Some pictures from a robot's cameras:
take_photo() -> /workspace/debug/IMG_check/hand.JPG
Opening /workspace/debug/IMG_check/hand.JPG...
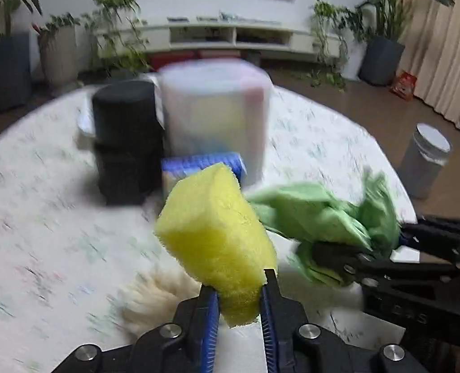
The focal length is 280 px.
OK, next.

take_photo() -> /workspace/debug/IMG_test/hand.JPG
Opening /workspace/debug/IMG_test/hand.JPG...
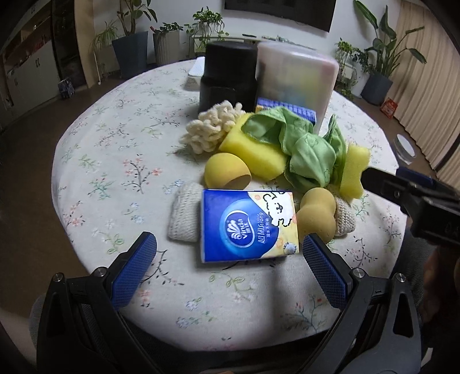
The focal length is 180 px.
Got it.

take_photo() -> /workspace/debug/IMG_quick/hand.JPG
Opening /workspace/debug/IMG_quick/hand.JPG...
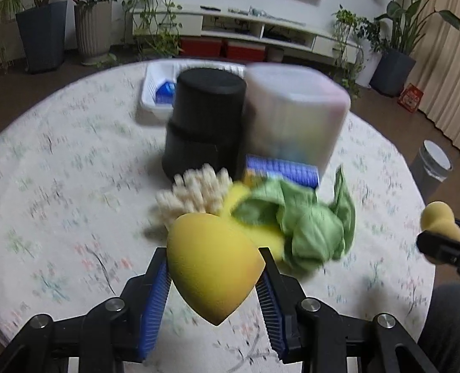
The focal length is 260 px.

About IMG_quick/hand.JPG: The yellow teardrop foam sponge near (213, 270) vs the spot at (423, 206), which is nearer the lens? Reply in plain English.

The yellow teardrop foam sponge near (213, 270) is in front.

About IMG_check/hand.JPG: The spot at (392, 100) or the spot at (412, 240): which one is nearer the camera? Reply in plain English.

That would be the spot at (412, 240).

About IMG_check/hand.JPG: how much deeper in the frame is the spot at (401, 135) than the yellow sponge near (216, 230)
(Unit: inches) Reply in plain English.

60.9 inches.

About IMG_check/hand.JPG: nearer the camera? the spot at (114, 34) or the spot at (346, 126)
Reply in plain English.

The spot at (346, 126) is nearer.

